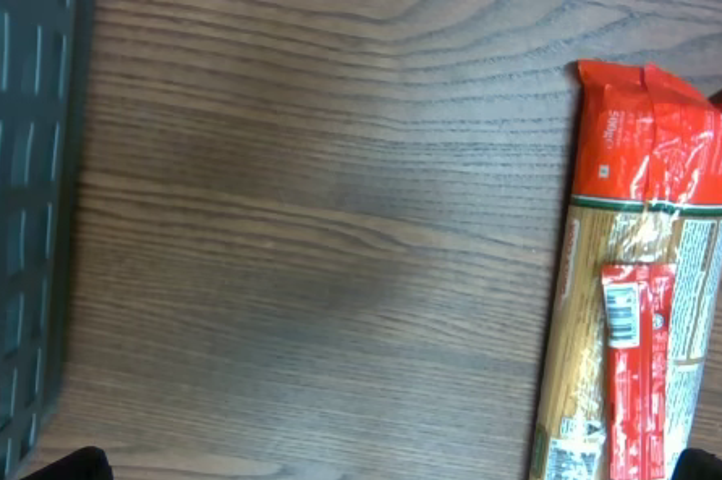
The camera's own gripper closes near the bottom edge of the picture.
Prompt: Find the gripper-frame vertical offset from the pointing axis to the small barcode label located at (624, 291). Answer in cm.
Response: Down 4.0 cm.

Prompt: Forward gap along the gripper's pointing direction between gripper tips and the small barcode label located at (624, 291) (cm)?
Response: 16.0 cm.

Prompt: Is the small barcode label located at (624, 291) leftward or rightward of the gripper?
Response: Right.

